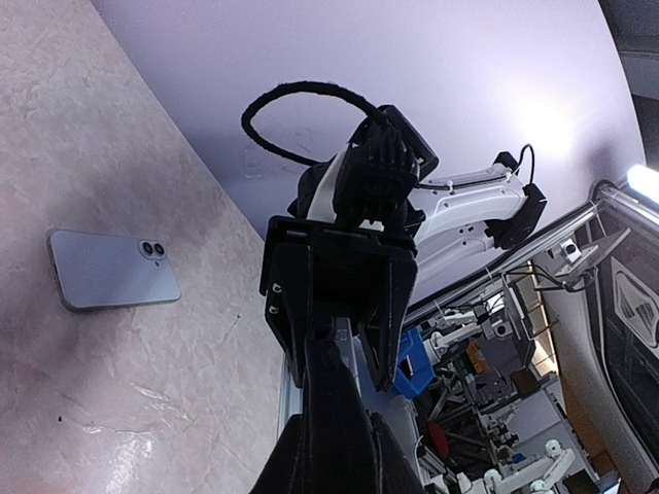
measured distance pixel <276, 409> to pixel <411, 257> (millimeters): 291
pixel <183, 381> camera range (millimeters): 303
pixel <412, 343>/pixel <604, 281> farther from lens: pixel <604, 281>
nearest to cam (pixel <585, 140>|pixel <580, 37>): pixel <580, 37>
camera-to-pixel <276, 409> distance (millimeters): 414
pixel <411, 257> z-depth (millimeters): 229
